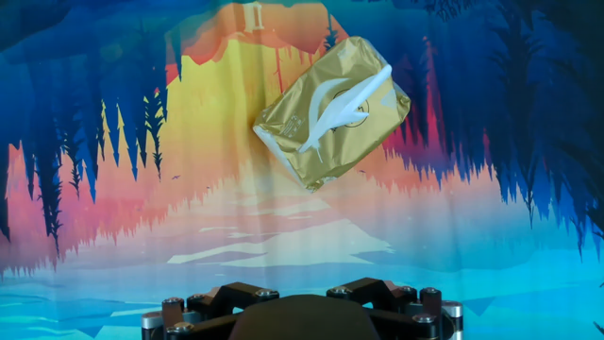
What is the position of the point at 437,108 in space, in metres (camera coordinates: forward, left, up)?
(0.439, -0.135, 0.070)

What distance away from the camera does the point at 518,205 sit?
444 mm

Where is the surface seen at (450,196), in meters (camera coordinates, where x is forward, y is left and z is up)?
(0.442, -0.150, -0.022)

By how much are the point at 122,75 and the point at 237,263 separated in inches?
8.85

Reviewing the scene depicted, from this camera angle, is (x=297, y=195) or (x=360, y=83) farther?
(x=297, y=195)

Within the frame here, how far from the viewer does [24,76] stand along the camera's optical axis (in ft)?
1.418

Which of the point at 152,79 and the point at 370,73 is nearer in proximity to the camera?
the point at 370,73

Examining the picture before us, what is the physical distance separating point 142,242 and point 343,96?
0.823 ft

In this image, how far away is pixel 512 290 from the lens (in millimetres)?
446

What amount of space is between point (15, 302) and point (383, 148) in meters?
0.410

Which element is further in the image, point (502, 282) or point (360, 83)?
point (502, 282)

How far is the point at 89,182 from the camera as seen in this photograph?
436 mm

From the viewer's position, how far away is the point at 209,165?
1.431 feet

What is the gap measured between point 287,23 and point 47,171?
0.286m

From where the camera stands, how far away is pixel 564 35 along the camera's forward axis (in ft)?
1.447

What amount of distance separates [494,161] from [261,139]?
0.240 m

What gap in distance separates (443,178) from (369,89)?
142 mm

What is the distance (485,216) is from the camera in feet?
1.455

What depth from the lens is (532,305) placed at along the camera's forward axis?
0.446 metres

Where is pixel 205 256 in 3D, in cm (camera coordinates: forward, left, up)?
(43.8, 10.3, -8.2)

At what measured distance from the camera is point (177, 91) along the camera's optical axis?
43.5 cm
